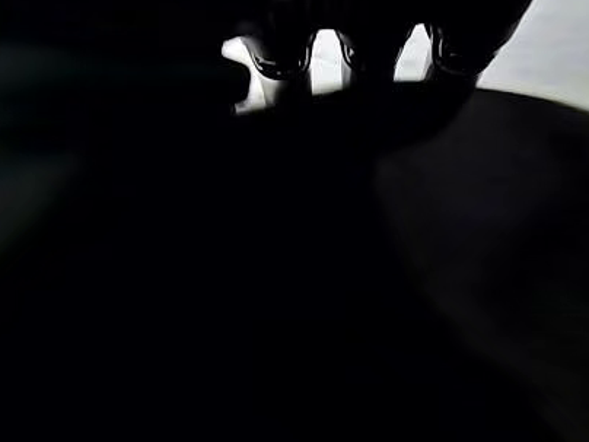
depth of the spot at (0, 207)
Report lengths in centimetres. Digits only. 7.2
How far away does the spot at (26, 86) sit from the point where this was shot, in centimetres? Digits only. 7.3
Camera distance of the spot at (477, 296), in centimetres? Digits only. 9.5
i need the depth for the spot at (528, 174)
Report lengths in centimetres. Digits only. 11.0
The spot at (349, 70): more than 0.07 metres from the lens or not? Yes
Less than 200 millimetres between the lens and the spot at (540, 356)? Yes
